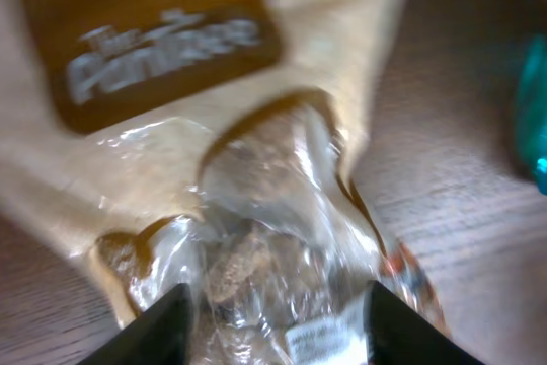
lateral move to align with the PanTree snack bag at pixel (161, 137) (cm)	left 5
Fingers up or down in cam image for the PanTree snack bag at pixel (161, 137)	up
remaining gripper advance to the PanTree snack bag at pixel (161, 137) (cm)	5
